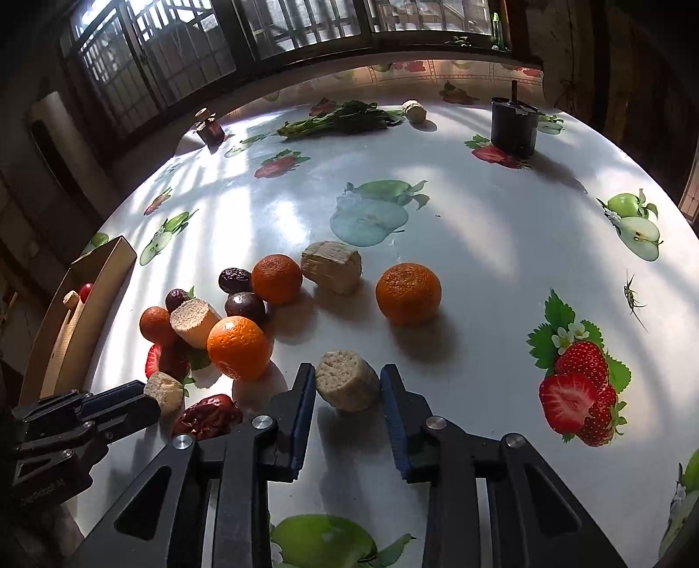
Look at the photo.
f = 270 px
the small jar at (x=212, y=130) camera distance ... 48.9 centimeters
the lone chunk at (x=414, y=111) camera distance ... 29.2 centimeters
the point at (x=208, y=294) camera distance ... 19.2 centimeters
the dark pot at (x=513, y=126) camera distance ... 20.2 centimeters
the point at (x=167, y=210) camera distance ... 32.9 centimeters
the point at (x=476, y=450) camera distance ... 6.6 centimeters
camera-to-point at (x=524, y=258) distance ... 14.9 centimeters
